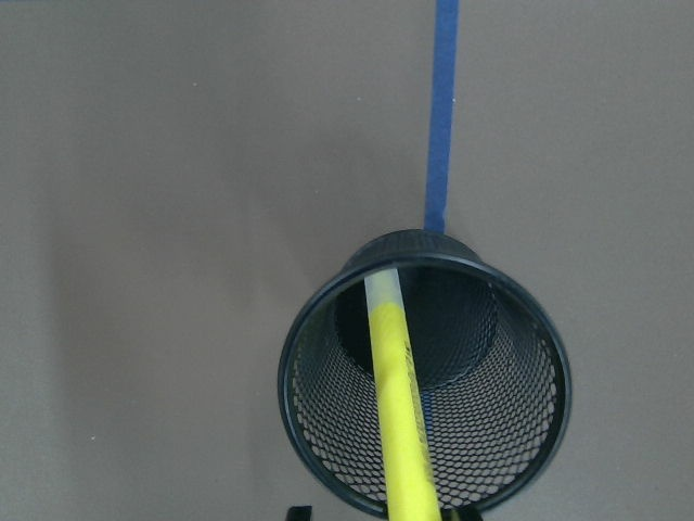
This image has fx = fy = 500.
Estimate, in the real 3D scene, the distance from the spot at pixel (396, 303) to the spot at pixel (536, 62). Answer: About 125 millimeters
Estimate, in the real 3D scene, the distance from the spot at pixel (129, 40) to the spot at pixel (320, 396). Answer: About 188 millimeters
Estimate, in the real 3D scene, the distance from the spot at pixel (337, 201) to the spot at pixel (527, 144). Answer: About 91 millimeters
